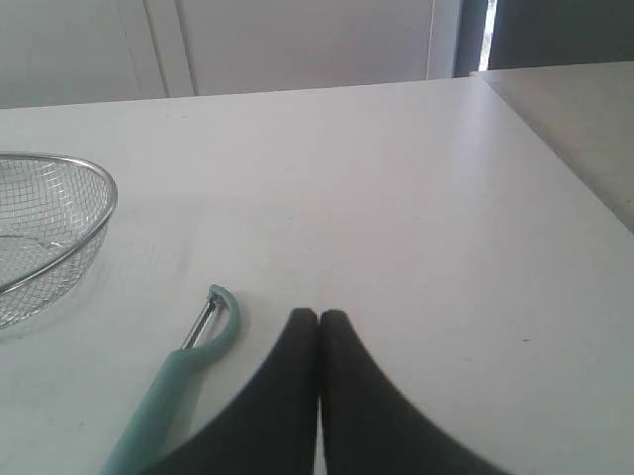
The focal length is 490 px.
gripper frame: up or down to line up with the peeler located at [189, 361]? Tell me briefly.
Move down.

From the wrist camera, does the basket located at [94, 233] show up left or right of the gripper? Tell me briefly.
Left for the basket located at [94, 233].

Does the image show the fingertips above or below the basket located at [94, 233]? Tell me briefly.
The fingertips appear below the basket located at [94, 233] in the image.

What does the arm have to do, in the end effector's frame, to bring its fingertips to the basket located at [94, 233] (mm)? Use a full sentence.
Move the gripper 144 mm left, 52 mm down and 201 mm forward.

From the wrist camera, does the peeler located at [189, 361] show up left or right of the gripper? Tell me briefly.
Left for the peeler located at [189, 361].

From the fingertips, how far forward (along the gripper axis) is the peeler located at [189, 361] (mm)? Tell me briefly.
153 mm more.

